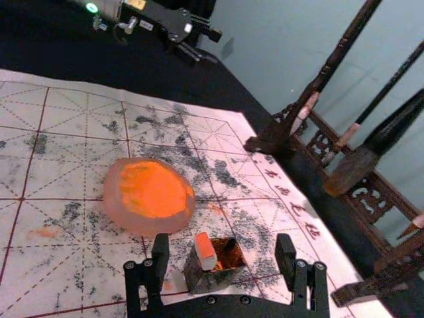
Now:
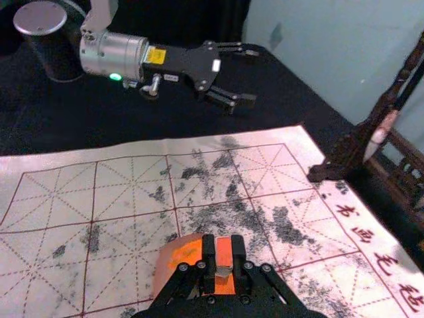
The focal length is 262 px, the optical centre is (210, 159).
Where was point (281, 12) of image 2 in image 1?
[236, 30]
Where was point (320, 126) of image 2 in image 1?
[256, 118]
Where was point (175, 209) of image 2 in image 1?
[127, 140]
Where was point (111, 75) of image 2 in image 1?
[88, 5]
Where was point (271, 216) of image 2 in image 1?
[213, 165]
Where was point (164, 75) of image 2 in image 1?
[140, 21]
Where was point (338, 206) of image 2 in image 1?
[266, 170]
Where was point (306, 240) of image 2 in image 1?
[240, 185]
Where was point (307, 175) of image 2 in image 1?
[243, 146]
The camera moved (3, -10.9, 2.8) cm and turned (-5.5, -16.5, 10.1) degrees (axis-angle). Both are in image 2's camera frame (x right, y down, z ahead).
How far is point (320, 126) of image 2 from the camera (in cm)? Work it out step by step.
Same point in image 1: (256, 118)
Lens distortion: small
Corrected for the turn = (256, 118) rotated by (5.5, 16.5, -10.1) degrees = (330, 71)
Disparity in y = 71 - 126 = -55 px
Pixels from centre = 71 - 159 = -88 px
Depth = (focal length * move down - pixels from centre * move ahead) / disparity = (262 * (-10.9) - (-88) * 2.8) / (-55) = (-2855.8 - (-246.4)) / (-55) = -2609.4 / (-55) = 47.4 cm
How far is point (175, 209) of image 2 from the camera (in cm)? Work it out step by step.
Same point in image 1: (127, 140)
Lens distortion: small
Corrected for the turn = (127, 140) rotated by (5.5, 16.5, -10.1) degrees = (200, 124)
Disparity in y = 124 - 209 = -85 px
Pixels from centre = 124 - 159 = -35 px
Depth = (focal length * move down - pixels from centre * move ahead) / disparity = (262 * (-10.9) - (-35) * 2.8) / (-85) = (-2855.8 - (-98)) / (-85) = -2757.8 / (-85) = 32.4 cm
